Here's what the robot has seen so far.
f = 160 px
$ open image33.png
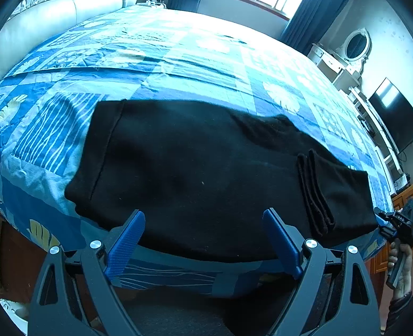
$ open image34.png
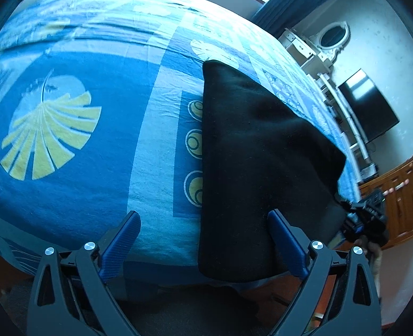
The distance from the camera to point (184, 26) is twelve inches.
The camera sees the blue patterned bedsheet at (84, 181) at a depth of four inches.
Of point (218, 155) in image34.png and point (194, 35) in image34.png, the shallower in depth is point (218, 155) in image34.png.
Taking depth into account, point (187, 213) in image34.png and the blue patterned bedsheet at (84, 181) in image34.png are four inches apart.
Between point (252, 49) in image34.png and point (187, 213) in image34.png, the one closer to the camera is point (187, 213) in image34.png.
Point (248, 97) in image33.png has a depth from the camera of twelve inches.
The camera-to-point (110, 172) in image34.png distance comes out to five inches.
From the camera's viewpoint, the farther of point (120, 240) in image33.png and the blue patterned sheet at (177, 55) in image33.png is the blue patterned sheet at (177, 55) in image33.png.
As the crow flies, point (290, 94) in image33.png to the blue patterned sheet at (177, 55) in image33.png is thirteen inches.
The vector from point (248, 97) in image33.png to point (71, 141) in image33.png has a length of thirteen inches.
